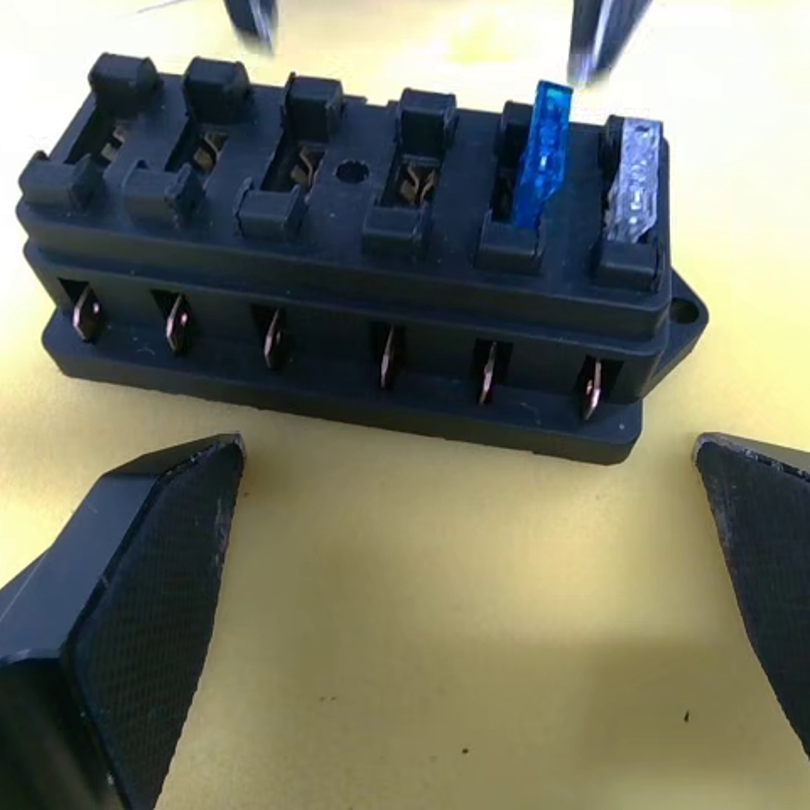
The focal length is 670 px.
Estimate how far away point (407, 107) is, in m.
0.090
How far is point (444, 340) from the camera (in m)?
0.090
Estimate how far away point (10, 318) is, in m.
0.114
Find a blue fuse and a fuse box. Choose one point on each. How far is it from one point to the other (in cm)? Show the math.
Blue fuse: at (542, 151), depth: about 8.6 cm
Fuse box: at (358, 272), depth: about 8.4 cm
Gap across the image: about 2.9 cm
Depth gap = 8.6 - 8.4 = 0.2 cm
Straight-line distance = sqrt(gap across the image^2 + depth gap^2) = sqrt(2.9^2 + 0.2^2) = 2.9 cm
